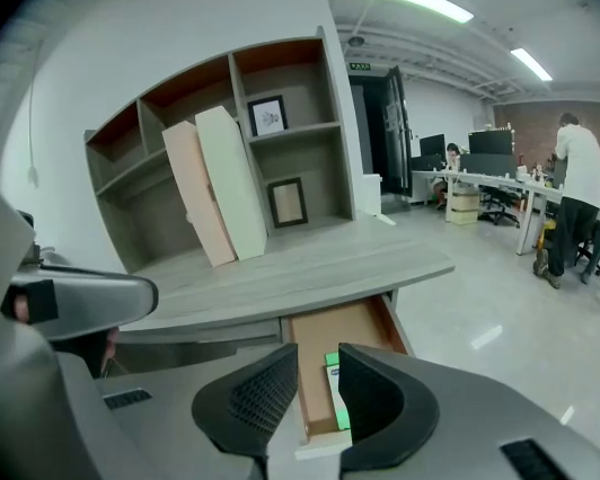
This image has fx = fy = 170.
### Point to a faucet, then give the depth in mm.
This photo doesn't show any faucet.

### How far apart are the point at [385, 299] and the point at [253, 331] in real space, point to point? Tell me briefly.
They're about 234 millimeters apart.

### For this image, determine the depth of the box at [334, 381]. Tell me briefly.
I'd say 218 millimeters.

